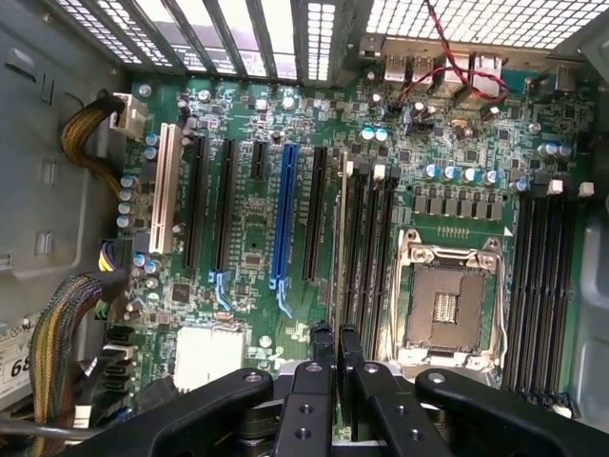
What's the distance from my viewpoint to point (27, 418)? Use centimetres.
Point (27, 418) sits about 18.7 centimetres away.
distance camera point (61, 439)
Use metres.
Its depth is about 0.178 metres.
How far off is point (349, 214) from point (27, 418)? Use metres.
0.212 metres
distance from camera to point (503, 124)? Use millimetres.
It's roughly 256 millimetres from the lens.
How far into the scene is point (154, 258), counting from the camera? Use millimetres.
The camera is 260 millimetres from point (154, 258).
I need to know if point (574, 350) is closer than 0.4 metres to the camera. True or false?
True
